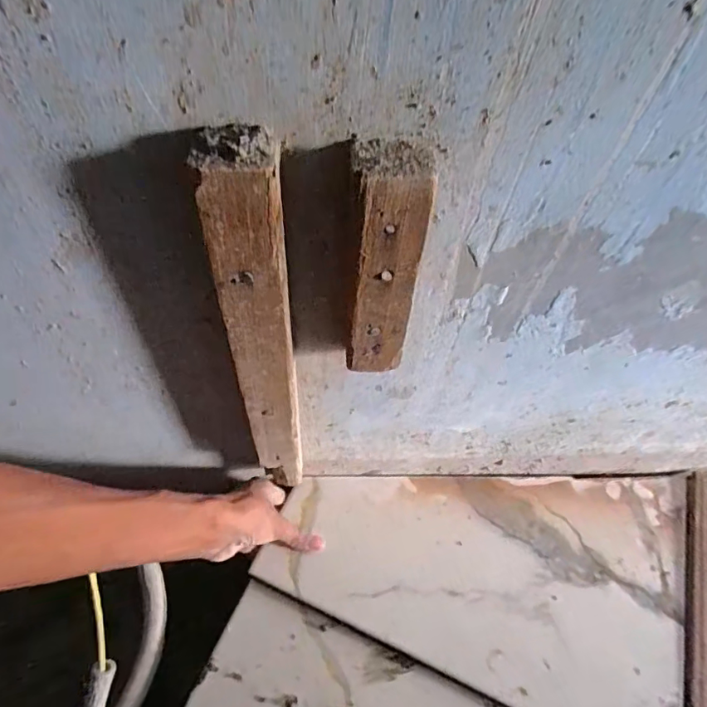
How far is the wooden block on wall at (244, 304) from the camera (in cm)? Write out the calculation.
Opposite edges: (240, 123), (267, 472)
Real span ≈ 24.1 cm
Span in the image = √((267 - 240)² + (472 - 123)²) = 350 px
Focal length ≈ 490 px
Distance = focal length · real span / span in the image = 490 · 24.1 / 350 = 33.7 cm
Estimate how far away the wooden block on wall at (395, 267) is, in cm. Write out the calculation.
Opposite edges: (394, 139), (390, 370)
Real span ≈ 12.7 cm
Span in the image = √((394 - 390)² + (370 - 139)²) = 231 px
Distance = focal length · real span / span in the image = 490 · 12.7 / 231 = 26.9 cm
